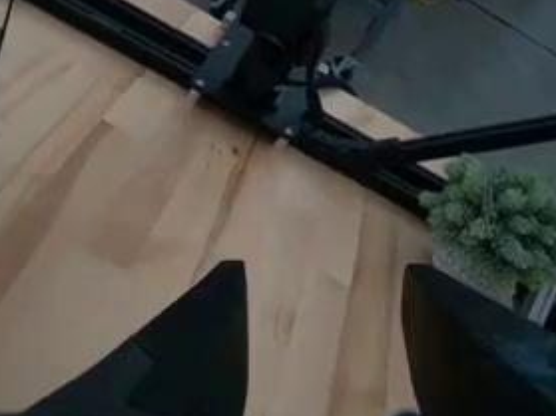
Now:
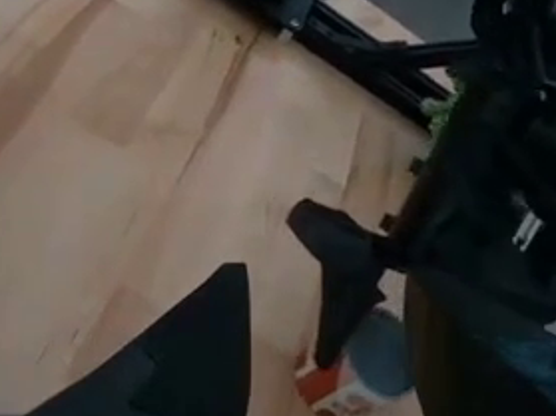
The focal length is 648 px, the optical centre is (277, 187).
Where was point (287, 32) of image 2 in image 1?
[283, 140]
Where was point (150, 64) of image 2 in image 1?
[152, 184]
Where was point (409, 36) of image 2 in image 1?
[403, 131]
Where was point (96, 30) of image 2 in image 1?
[99, 157]
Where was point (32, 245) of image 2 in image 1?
[45, 377]
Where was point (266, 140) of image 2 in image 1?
[268, 247]
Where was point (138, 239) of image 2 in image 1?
hidden
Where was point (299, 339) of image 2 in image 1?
out of view
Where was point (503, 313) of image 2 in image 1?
on the gripper
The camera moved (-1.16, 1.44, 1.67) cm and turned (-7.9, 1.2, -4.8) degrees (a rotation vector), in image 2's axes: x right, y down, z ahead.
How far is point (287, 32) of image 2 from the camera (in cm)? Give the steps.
In image 1: (283, 140)
Lens distortion: small
With the camera's turn undone = (283, 140) rotated by (7.9, -1.2, 4.8) degrees = (277, 49)
Shift in y = 49 - 32 = 17 px
Pixels from centre = 49 - 187 = -138 px
Depth = (focal length * move down - pixels from centre * move ahead) / shift = (648 * 1.44 - (-138) * 1.67) / 17 = (933.12 - (-230.46)) / 17 = 1163.58 / 17 = 68.4 cm
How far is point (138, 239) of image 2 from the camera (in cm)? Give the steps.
In image 1: hidden, so can't triangulate
Depth by eye ≈ 44.5 cm
